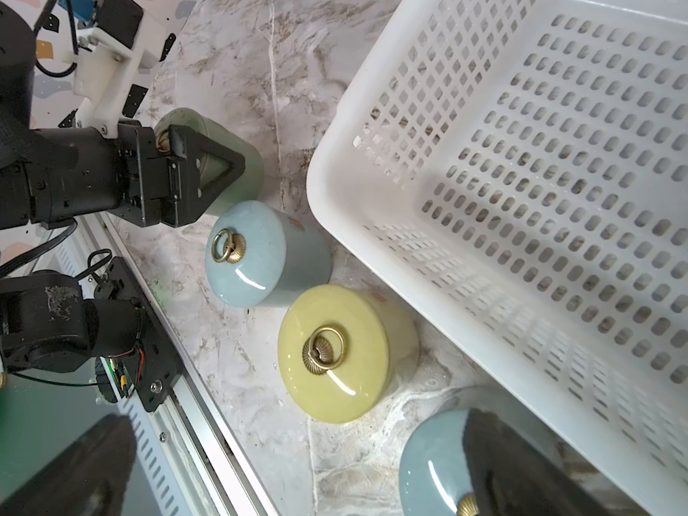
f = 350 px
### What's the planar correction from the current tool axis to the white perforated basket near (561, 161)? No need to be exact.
right: 18 cm and up: 2 cm

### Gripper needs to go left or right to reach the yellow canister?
right

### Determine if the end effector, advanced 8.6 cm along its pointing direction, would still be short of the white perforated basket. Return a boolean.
true

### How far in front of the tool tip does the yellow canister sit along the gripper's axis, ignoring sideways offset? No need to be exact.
10 cm

